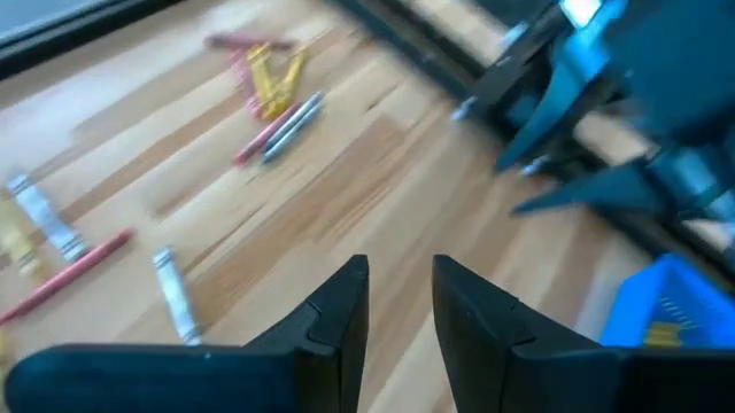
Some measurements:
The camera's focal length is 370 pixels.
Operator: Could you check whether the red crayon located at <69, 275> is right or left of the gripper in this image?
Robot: left
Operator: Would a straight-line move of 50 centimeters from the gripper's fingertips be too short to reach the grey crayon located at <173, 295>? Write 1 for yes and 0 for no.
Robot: 0
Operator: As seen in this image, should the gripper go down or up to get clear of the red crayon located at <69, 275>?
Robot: up
